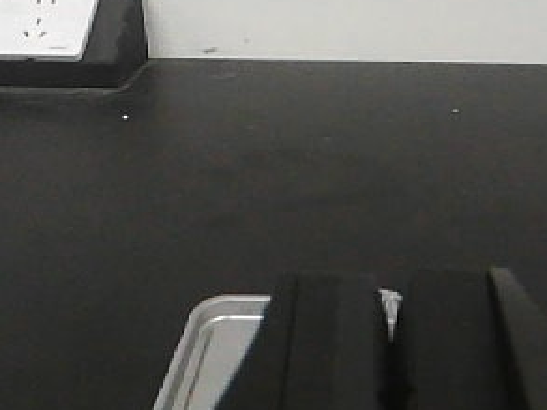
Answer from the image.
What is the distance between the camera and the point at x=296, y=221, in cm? 56.9cm
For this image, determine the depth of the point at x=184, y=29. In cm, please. 85.4cm
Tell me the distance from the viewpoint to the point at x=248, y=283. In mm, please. 509mm
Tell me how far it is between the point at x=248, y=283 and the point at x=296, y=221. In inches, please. 2.9in
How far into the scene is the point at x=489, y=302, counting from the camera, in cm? 10.5cm
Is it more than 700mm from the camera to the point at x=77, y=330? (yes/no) no
